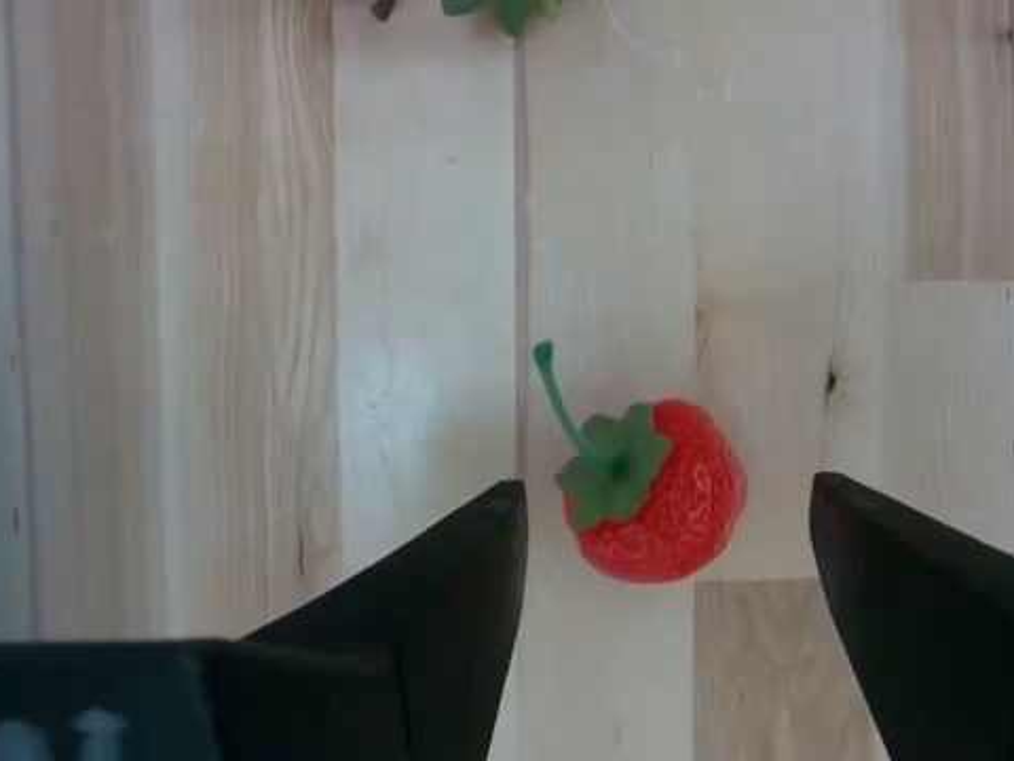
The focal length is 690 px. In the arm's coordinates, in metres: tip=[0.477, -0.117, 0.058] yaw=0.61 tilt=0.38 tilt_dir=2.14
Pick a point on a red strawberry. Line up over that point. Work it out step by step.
Red strawberry: at (647, 491)
Spot straight below the gripper: (648, 482)
Gap right in the image: about 0.000 m
Gap up in the image: about -0.002 m
Image right, in the arm's axes = (cos(yaw), sin(yaw)) = (cos(0.61), sin(0.61)) = (0.820, 0.573)
Image up, in the arm's axes = (-sin(yaw), cos(yaw)) = (-0.573, 0.820)
Move = gap right * image right + gap up * image up = 0.000 * (0.820, 0.573) + (-0.002) * (-0.573, 0.820) = (0.001, -0.002) m
Goal = tip + move = (0.477, -0.117) + (0.001, -0.002) = (0.478, -0.119) m
Length of the move = sqrt(0.001^2 + (-0.002)^2) = 0.002 m
Lined up to begin with (within 0.02 m)? 0.002 < 0.02, so yes
